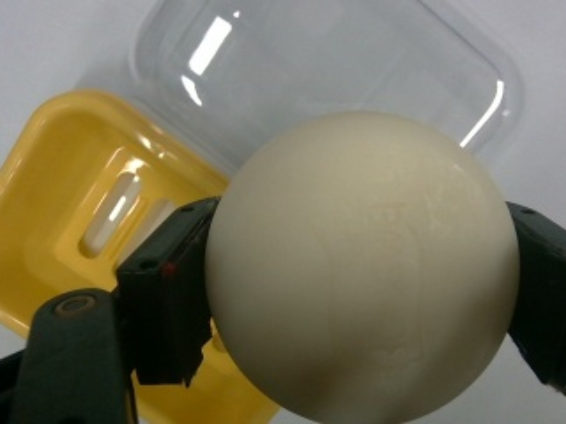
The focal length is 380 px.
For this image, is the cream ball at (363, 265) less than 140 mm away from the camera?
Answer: Yes.
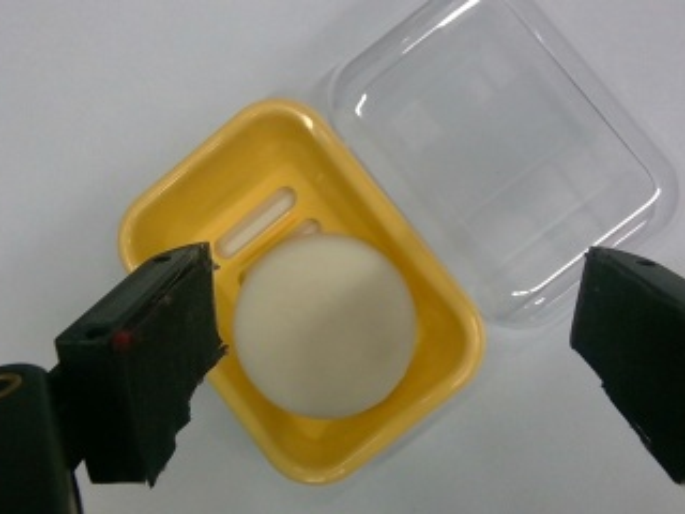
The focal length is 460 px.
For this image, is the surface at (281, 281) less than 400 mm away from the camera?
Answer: Yes.
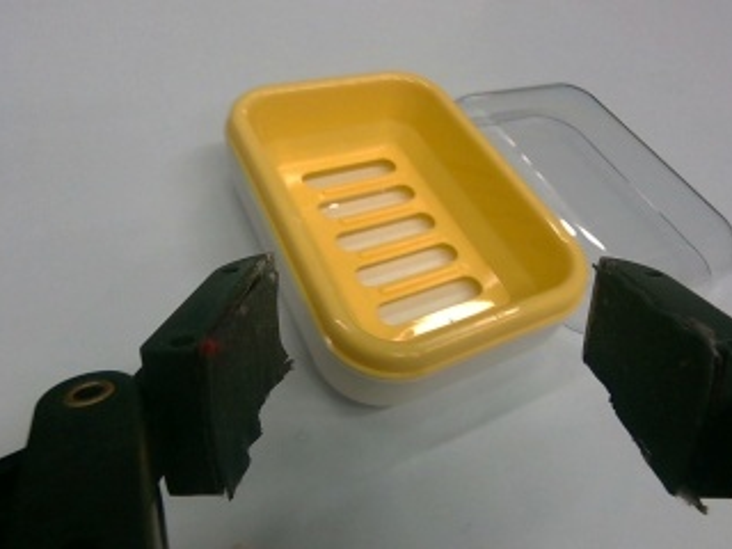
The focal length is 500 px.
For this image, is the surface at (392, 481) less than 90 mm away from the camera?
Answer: No.
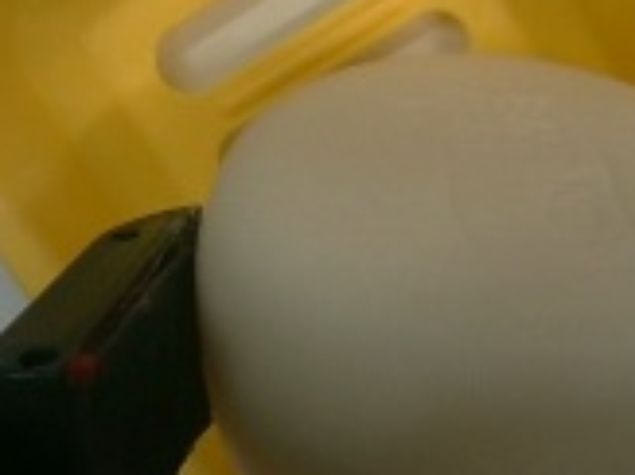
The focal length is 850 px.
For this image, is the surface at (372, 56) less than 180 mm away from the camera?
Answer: Yes.
